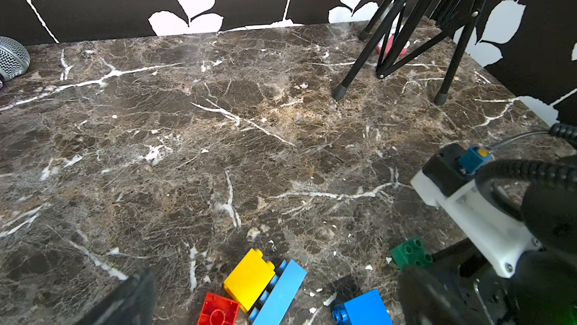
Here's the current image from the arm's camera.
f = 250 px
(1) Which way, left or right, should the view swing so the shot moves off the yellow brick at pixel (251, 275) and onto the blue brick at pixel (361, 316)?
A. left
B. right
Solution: B
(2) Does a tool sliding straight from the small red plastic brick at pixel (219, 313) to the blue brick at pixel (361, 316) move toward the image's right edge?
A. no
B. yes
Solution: B
